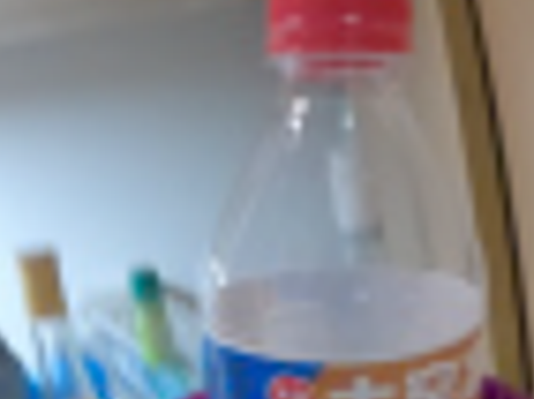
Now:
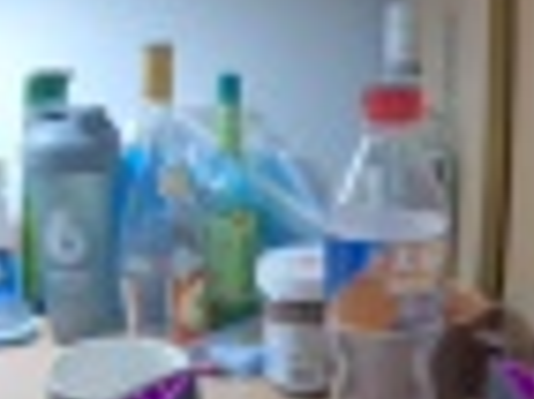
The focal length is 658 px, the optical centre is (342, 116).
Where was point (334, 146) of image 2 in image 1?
hidden
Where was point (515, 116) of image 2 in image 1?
[525, 281]
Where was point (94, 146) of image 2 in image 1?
out of view
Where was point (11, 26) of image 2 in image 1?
out of view
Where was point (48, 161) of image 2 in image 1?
out of view
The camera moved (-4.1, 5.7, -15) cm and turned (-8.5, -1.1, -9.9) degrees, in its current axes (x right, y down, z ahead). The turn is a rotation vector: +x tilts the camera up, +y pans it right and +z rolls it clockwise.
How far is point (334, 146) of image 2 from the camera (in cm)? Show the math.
Same point in image 1: hidden, so can't triangulate
Estimated depth ≈ 90.6 cm
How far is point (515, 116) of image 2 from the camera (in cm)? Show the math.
Same point in image 1: (525, 281)
Lens distortion: too large to triangulate
Estimated depth ≈ 51.0 cm
